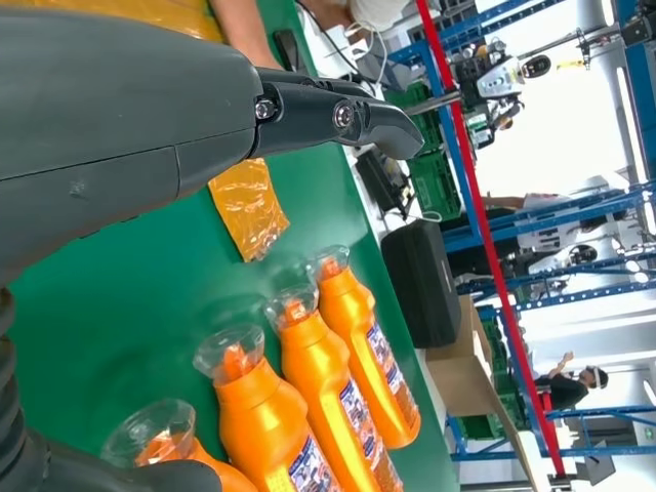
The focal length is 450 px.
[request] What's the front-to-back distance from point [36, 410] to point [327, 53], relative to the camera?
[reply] 0.605 m
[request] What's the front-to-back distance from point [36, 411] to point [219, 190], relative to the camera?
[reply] 0.215 m
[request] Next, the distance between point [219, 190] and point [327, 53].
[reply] 0.513 m
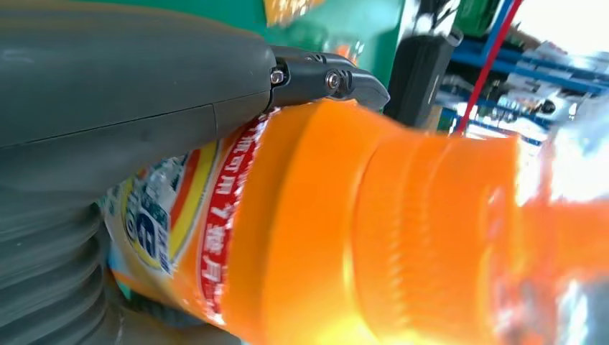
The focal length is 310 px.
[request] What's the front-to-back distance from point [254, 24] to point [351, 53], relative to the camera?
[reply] 0.121 m
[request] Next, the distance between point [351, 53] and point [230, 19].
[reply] 0.219 m
